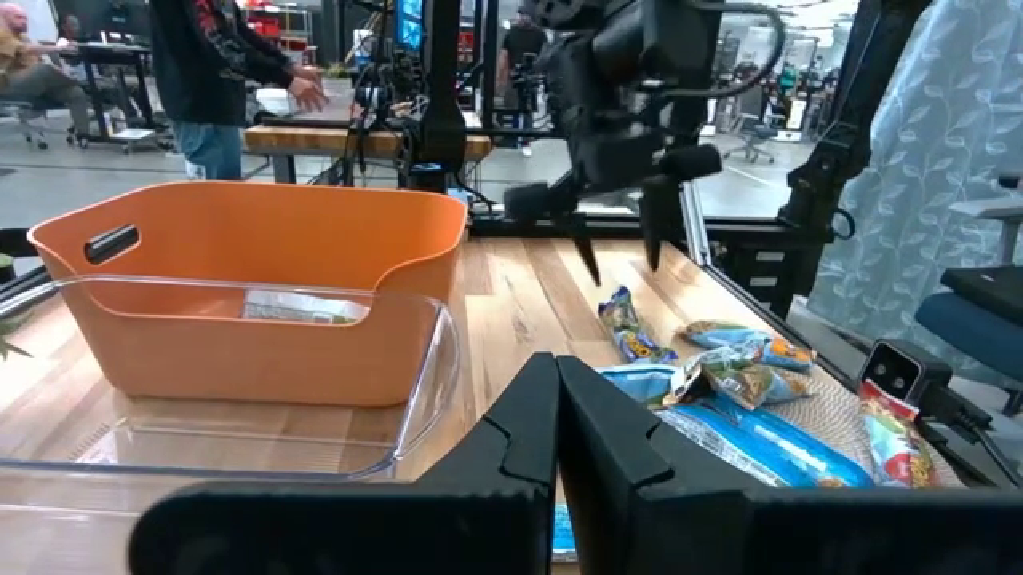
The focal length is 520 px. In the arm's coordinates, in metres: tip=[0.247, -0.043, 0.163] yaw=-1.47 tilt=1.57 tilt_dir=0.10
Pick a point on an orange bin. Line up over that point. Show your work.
Orange bin: at (363, 240)
Going straight down, the gripper lands: below the picture
Gap right in the picture ≈ -0.159 m
Gap up in the picture ≈ 0.399 m
Picture right, in the arm's axes = (cos(yaw), sin(yaw)) = (cos(-1.47), sin(-1.47)) = (0.101, -0.995)
Picture up, in the arm's axes = (-sin(yaw), cos(yaw)) = (0.995, 0.101)
Move = gap right · picture right + gap up · picture up = -0.159 · (0.101, -0.995) + 0.399 · (0.995, 0.101) = (0.381, 0.199) m
Goal = tip + move = (0.247, -0.043) + (0.381, 0.199) = (0.628, 0.156) m
Length of the move = √(0.381² + 0.199²) = 0.430 m
Lined up before the move (within 0.02 m)? 0.430 ≥ 0.02, so no
